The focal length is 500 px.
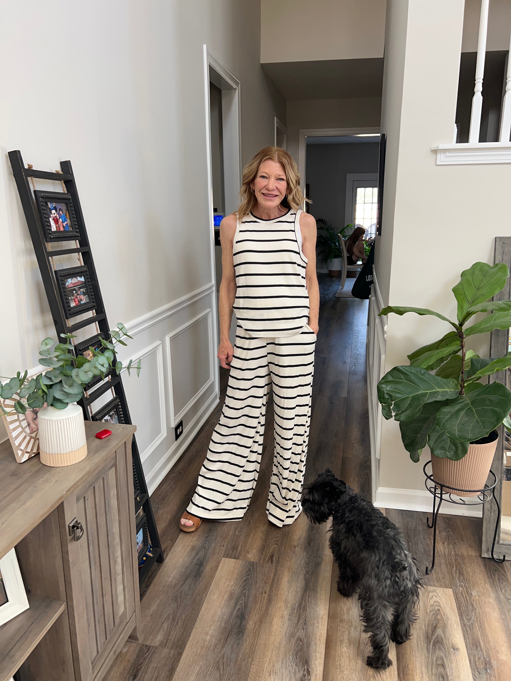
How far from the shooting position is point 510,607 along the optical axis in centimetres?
169

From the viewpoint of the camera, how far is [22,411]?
1150 mm

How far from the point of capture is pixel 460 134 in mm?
5543

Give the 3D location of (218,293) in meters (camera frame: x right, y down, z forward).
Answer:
(-0.33, -0.41, 4.32)

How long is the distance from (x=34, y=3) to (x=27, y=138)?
387 mm

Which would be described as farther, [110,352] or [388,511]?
[388,511]

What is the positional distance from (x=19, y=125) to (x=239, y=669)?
1.70 metres

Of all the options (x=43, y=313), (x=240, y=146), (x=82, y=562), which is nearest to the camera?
(x=82, y=562)

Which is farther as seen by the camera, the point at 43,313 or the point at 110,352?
the point at 43,313

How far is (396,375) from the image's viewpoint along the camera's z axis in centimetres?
178

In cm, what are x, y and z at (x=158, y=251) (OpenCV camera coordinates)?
(-46, -43, 236)

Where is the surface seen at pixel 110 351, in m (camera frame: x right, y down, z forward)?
(-0.37, 0.03, 1.27)

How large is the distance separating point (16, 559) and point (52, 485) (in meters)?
0.21

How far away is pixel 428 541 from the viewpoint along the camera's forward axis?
204 centimetres

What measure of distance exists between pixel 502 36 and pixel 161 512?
4588 millimetres

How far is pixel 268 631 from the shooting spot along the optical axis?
5.28 ft

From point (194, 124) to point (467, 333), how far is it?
6.32ft

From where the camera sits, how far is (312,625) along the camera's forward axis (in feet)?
5.36

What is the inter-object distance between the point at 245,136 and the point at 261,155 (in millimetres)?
2550

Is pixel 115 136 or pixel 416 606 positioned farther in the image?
pixel 115 136

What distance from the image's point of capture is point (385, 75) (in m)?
3.74

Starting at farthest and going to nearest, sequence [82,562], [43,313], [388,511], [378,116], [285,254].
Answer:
[378,116] → [388,511] → [285,254] → [43,313] → [82,562]

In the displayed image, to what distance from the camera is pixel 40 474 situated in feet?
3.84
